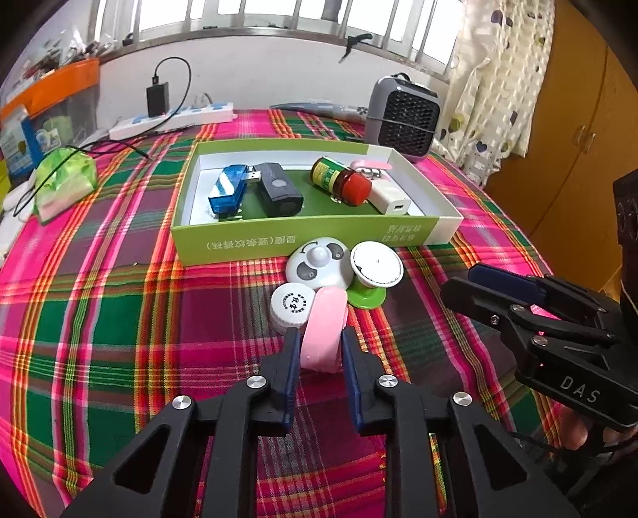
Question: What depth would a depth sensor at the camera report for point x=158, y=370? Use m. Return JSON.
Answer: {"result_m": 0.106}

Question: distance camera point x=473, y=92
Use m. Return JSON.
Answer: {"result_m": 0.453}

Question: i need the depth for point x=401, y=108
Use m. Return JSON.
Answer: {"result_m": 0.280}

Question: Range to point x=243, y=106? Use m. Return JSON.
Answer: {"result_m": 0.524}

